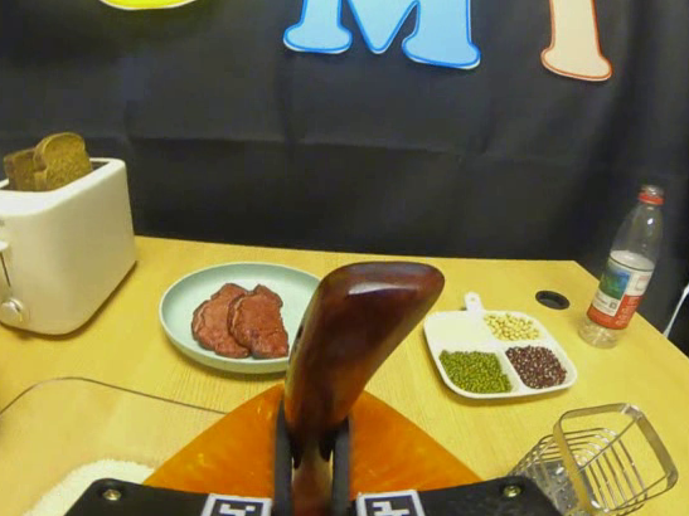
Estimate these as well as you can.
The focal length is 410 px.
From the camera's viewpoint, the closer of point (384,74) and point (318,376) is point (318,376).
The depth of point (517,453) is 28.3 cm.
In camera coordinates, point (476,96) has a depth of 62.1 cm.
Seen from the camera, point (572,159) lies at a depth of 67.7 cm.
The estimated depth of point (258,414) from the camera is 11.6 cm.
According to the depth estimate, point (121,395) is 30.1 cm from the camera.
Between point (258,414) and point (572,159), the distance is 78.0 cm.
